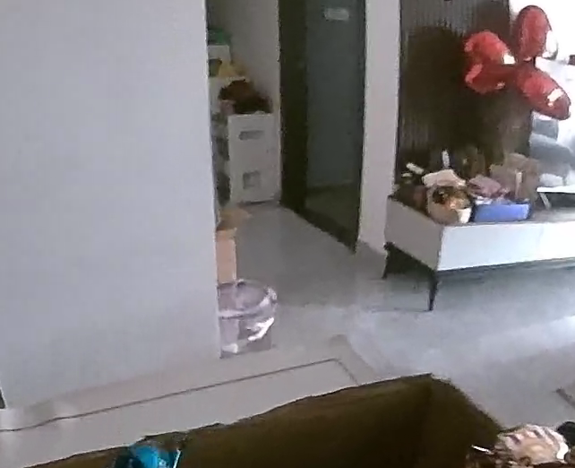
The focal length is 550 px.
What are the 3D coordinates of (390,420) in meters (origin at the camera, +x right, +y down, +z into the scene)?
(0.056, 0.094, 0.273)

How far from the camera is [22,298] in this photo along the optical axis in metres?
1.18

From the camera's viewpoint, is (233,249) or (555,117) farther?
(555,117)

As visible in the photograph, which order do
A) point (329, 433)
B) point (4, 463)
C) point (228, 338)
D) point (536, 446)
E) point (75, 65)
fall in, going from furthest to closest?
1. point (228, 338)
2. point (75, 65)
3. point (4, 463)
4. point (329, 433)
5. point (536, 446)

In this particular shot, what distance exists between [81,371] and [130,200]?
46.3 centimetres

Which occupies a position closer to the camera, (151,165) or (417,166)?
(151,165)

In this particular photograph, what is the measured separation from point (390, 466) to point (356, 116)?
2.68m

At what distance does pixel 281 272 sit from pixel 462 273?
0.84 metres

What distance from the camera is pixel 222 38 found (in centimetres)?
394.5

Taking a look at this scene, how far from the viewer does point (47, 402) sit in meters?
0.47

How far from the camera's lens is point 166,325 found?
1383mm

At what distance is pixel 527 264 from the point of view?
8.176ft

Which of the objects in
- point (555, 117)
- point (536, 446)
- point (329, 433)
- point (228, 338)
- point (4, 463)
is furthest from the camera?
point (555, 117)

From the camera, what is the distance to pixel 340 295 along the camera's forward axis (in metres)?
2.38

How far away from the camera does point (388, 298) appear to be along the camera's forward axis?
2.39 m

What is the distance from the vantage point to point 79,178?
1.17m

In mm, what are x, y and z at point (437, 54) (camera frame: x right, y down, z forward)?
(685, -844, 2366)

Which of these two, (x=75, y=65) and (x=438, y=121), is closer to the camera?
(x=75, y=65)

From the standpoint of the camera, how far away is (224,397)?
1.628 feet

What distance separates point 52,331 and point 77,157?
0.43m

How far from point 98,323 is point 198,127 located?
0.53 m

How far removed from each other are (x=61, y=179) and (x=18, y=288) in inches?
10.85

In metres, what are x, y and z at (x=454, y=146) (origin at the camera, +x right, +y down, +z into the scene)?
(0.797, -0.450, 2.558)
